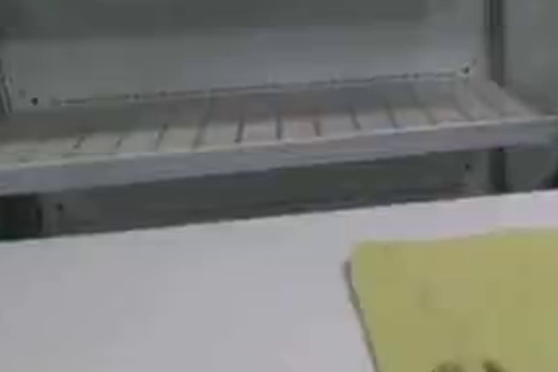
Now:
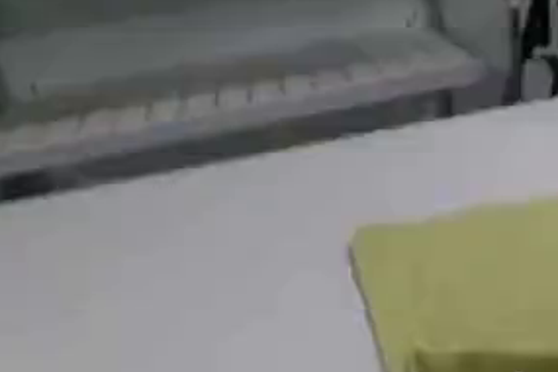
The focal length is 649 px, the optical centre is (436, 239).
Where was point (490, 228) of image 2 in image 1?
out of view
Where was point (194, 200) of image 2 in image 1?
[182, 278]
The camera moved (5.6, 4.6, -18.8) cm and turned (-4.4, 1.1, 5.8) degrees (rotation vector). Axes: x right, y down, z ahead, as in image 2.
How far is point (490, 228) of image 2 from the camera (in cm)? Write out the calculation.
In image 1: out of view, so can't triangulate
Depth by eye ≈ 48.1 cm
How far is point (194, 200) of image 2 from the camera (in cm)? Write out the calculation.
In image 1: (182, 278)
Lens distortion: small
Corrected for the turn = (182, 278) rotated by (4.4, -1.1, -5.8) degrees = (171, 255)
Shift in y = 255 - 200 = 55 px
Pixels from centre = 255 - 239 = 16 px
Depth = (focal length * move down - pixels from centre * move ahead) / shift = (649 * 4.6 - 16 * (-18.8)) / 55 = (2985.4 - (-300.8)) / 55 = 3286.2 / 55 = 59.7 cm
